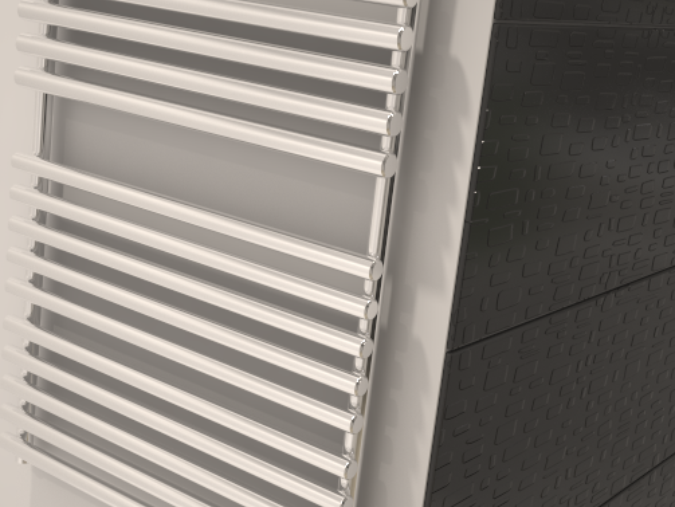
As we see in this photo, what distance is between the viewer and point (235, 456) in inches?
43.9

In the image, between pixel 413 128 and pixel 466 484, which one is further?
pixel 466 484

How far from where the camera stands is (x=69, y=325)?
131cm

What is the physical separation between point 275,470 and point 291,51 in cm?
38

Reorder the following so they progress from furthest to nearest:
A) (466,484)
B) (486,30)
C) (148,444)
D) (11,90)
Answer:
(11,90) > (148,444) > (466,484) > (486,30)

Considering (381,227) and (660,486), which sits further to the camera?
(660,486)

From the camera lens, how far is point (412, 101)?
1.00 metres

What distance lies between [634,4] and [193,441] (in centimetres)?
60

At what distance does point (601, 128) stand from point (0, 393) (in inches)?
29.7

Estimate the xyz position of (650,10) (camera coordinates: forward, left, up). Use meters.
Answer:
(1.17, -0.31, 0.24)

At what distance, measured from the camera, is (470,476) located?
1.10m

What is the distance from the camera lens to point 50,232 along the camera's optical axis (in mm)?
1234

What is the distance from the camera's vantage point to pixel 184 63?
3.78 ft

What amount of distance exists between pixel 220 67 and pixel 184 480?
0.43m

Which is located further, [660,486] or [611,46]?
[660,486]

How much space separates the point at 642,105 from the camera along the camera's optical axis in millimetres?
1216

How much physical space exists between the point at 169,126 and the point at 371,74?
0.29 m

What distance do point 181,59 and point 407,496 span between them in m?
0.47

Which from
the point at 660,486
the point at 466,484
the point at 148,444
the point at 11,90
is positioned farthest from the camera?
the point at 660,486

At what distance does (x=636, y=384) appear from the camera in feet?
4.60

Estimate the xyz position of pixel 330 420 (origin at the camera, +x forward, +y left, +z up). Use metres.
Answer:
(1.04, 0.01, -0.15)

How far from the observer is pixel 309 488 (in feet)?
3.49

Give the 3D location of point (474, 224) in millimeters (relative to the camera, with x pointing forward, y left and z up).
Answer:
(992, -114, 24)
